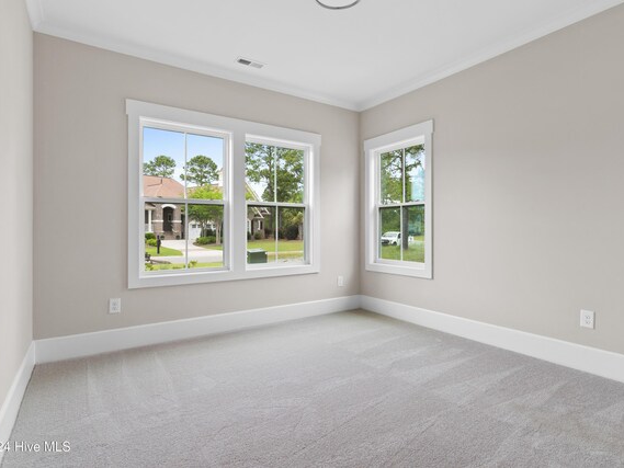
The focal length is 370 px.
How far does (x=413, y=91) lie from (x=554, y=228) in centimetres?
214

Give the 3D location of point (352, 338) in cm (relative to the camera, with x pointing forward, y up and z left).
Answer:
(364, -103, -40)

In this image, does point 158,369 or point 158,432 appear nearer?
point 158,432

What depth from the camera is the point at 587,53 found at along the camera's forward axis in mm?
2742

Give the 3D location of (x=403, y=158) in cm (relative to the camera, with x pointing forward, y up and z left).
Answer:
(445, 91, -110)

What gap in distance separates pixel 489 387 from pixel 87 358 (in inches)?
123

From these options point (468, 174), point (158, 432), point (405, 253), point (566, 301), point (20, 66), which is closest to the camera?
point (158, 432)

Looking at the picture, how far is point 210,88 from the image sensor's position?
12.6ft

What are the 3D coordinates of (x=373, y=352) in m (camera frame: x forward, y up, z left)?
(3.24, -1.04, -0.54)

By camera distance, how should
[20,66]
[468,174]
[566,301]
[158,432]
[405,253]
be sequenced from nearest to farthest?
[158,432] → [20,66] → [566,301] → [468,174] → [405,253]

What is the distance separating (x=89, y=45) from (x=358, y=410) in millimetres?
3590

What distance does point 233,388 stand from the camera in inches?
100

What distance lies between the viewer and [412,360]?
304 centimetres

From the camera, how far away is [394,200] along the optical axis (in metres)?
4.57

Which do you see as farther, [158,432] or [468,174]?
[468,174]

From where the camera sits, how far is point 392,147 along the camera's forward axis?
4.55 m

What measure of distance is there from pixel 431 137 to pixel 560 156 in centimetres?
134

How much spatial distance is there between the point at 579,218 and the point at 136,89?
3.91 m

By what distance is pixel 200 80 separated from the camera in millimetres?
3773

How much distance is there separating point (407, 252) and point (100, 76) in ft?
11.7

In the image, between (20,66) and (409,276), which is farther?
(409,276)

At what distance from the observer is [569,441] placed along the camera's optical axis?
1.88 m

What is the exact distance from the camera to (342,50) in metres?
3.46
